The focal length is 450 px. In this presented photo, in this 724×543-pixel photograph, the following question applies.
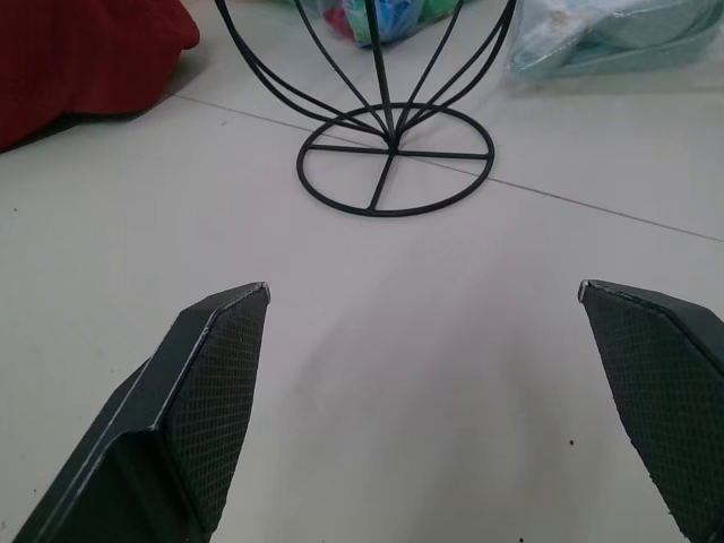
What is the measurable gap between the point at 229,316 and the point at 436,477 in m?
0.103

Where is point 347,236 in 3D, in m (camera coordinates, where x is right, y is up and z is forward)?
(-0.005, 0.018, 0.245)

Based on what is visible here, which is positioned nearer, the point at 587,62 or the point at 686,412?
the point at 686,412

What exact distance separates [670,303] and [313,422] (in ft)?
0.417

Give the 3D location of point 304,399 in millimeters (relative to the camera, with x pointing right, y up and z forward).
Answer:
(-20, -51, 177)

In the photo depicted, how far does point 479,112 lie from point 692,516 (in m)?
0.295

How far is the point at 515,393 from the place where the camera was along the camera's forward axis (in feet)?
0.511

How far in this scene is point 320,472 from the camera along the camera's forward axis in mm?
153

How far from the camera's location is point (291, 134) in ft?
1.068

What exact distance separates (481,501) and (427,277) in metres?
0.106

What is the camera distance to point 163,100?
39.1 centimetres

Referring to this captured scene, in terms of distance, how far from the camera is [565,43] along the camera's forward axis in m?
0.315

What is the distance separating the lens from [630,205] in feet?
0.794

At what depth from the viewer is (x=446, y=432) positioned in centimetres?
15.7

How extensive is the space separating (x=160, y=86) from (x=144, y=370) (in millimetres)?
382

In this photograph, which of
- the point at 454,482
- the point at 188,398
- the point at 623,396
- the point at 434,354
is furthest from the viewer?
the point at 434,354

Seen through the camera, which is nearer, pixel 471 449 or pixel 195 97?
pixel 471 449

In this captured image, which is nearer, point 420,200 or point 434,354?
point 434,354

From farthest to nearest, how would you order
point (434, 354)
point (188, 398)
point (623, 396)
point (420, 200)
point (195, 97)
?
point (195, 97) → point (420, 200) → point (434, 354) → point (623, 396) → point (188, 398)

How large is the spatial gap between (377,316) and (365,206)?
0.083 meters

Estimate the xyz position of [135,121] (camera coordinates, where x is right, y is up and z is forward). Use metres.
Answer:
(-0.185, 0.125, 0.371)

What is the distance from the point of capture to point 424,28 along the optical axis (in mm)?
429

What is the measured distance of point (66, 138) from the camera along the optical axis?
36.2 centimetres
